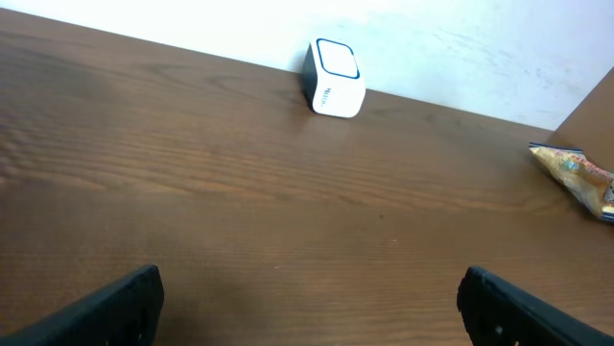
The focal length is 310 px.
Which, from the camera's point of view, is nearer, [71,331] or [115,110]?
[71,331]

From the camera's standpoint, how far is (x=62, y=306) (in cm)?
20.3

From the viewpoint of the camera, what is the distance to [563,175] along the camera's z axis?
0.594 meters

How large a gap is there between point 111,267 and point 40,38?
39.0 centimetres

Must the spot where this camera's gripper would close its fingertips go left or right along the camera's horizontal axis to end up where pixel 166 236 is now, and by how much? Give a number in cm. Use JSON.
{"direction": "left", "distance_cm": 12.1}

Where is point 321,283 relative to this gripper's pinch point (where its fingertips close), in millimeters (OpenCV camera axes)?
(12, 64, 186)

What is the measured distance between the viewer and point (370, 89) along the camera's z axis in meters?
0.681

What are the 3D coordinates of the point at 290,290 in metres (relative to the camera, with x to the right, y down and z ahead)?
(-0.016, 0.099, 0.265)

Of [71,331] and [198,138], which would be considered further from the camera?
[198,138]

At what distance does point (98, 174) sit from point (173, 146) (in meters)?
0.081

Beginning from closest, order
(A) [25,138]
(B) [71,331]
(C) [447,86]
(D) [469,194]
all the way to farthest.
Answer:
(B) [71,331] < (A) [25,138] < (D) [469,194] < (C) [447,86]

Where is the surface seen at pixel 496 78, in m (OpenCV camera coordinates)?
(0.447, -0.229, 0.737)

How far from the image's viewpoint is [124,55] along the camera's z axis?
46.1 cm

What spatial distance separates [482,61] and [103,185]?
29.84 inches

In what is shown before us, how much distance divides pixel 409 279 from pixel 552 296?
0.195 meters

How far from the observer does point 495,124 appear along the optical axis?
0.784 meters

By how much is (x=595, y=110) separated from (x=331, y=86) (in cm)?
81.7

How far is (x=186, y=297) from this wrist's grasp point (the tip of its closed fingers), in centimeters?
17.5

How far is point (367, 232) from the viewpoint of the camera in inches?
13.73

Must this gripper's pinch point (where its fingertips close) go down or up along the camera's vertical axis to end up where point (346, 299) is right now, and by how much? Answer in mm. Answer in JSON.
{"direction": "down", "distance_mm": 77}

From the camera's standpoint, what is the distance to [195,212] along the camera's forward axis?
293 millimetres

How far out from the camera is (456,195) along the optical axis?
46.6 centimetres

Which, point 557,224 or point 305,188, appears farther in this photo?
point 557,224

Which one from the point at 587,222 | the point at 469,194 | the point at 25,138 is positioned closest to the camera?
the point at 25,138

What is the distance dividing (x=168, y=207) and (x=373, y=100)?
0.478 m

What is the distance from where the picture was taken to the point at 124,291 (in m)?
0.078

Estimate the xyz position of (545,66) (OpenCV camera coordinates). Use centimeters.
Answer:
(57.2, -26.0, 74.6)
